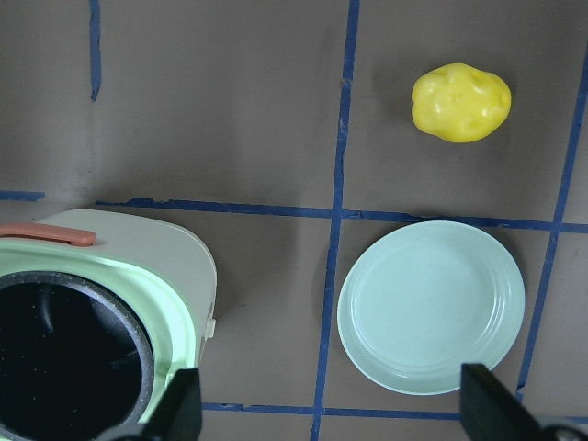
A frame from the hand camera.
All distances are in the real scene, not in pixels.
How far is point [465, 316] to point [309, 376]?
It comes to 18.9 cm.
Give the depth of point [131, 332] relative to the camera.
27.9 cm, roughly.
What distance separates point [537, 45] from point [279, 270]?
Roughly 34.3 cm.
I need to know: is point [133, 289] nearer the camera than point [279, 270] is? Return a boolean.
true
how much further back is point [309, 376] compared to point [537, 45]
Roughly 7.6 cm.
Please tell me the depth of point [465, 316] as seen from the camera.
Roughly 47.2 cm.
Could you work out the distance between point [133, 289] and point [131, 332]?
I'd say 2.8 cm.
